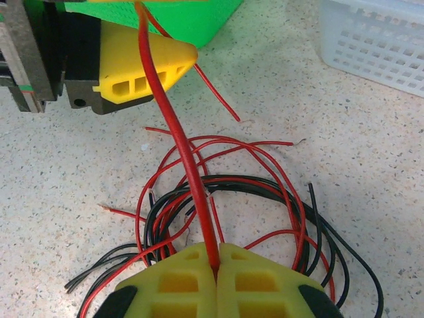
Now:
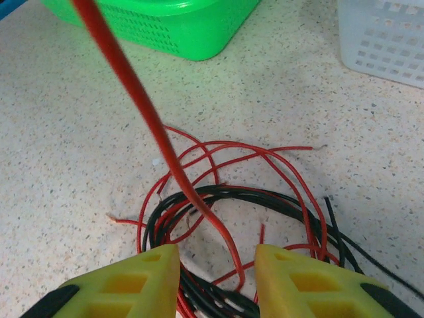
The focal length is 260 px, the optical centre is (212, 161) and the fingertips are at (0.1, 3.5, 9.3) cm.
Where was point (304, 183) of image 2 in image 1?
[282, 170]
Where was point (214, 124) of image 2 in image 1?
[201, 113]
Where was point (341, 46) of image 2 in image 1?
[321, 44]
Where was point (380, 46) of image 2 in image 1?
[354, 46]
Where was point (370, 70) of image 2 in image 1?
[346, 68]
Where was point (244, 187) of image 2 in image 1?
[229, 177]
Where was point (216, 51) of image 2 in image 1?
[205, 42]
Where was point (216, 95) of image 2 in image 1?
[203, 85]
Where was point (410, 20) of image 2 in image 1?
[379, 26]
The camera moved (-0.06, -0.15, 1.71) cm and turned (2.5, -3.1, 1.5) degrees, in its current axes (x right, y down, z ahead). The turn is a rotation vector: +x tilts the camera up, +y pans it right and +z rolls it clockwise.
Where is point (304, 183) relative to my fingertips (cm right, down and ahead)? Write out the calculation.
In image 1: (282, 170)
Lens distortion: small
Without the rotation = (282, 170) rotated by (-2.5, 3.1, -1.5) degrees = (298, 180)
Disparity in x = 298 - 304 = -6 px, too small to triangulate
Estimated depth ~ 21.9 cm
Right of the camera = (x - centre x) * depth / focal length = (304 - 212) * 21.9 / 260 = 7.7 cm
Down from the camera = (y - centre y) * depth / focal length = (183 - 161) * 21.9 / 260 = 1.9 cm
From the fingertips = (right, down, depth) - fingertips = (7.7, 1.9, 21.9) - (0.1, 3.5, 9.3) = (7.6, -1.6, 12.6) cm
If I closed now, would that point be between the fingertips? no
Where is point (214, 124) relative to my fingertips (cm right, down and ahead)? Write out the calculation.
In image 1: (201, 113)
Lens distortion: small
Without the rotation = (201, 113) rotated by (-2.5, 3.1, -1.5) degrees = (214, 125)
Disparity in y = 125 - 124 = 1 px, too small to triangulate
Estimated depth ~ 27.1 cm
Right of the camera = (x - centre x) * depth / focal length = (214 - 212) * 27.1 / 260 = 0.2 cm
Down from the camera = (y - centre y) * depth / focal length = (124 - 161) * 27.1 / 260 = -3.9 cm
From the fingertips = (right, down, depth) - fingertips = (0.2, -3.9, 27.1) - (0.1, 3.5, 9.3) = (0.1, -7.4, 17.8) cm
If I closed now, would that point be between the fingertips? no
